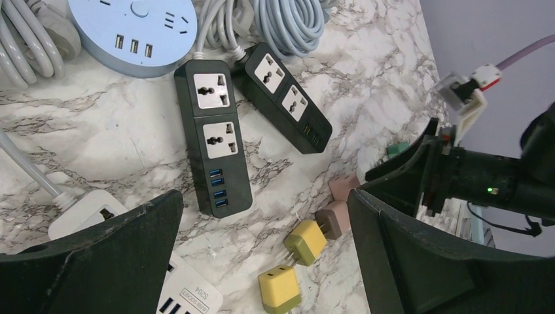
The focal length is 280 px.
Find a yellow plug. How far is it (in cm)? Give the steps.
Position in the image: (280, 290)
Endpoints: (261, 293), (298, 286)
Span in pixels = sqrt((298 - 261)^2 + (293 - 286)^2) = 38 px
True span: about 4.4 cm
Distance from the camera = focal length * true span / span in pixels = 280 * 4.4 / 38 = 32.4 cm
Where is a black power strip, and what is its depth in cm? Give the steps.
Position in the image: (203, 78)
Endpoints: (199, 60), (227, 215)
Span in pixels = sqrt((227 - 199)^2 + (215 - 60)^2) = 158 px
True span: about 15.7 cm
Distance from the camera = focal length * true span / span in pixels = 280 * 15.7 / 158 = 27.8 cm
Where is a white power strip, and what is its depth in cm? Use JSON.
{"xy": [190, 297], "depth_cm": 25.7}
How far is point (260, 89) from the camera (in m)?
0.316
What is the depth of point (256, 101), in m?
0.336
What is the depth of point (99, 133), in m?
0.256
